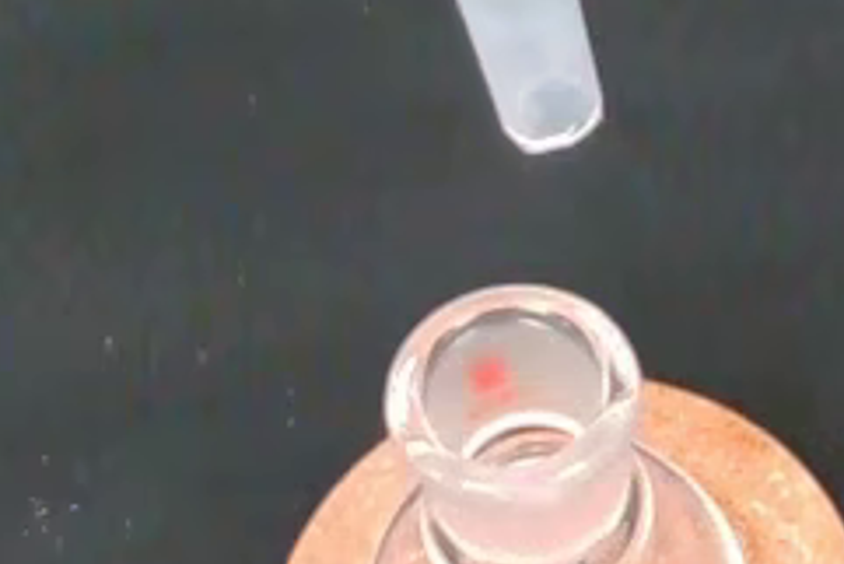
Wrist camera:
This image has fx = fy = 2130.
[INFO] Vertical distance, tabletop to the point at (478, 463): 0.089 m
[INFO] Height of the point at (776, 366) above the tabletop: 0.000 m
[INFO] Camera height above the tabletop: 0.281 m
